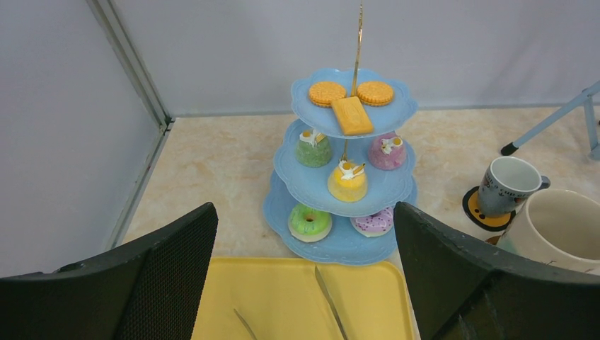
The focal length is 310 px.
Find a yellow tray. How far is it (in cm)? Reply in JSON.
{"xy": [267, 287], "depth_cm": 44.1}
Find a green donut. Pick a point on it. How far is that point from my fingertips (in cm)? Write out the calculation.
Where the fingertips would meet: at (304, 210), depth ~ 14.9 cm
Green donut: at (309, 221), depth ~ 47.8 cm
Forward = object depth - fingertip depth = 47.8 - 14.9 = 32.9 cm
Right of the fingertips ~ 0.7 cm
Down from the fingertips ~ 6.1 cm
Distance = sqrt(forward**2 + right**2 + down**2) = sqrt(32.9**2 + 0.7**2 + 6.1**2) = 33.5 cm
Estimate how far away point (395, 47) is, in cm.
61.6
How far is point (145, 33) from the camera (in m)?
0.598
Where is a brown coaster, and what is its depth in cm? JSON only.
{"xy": [490, 223], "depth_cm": 48.9}
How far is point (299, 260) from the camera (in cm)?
45.8
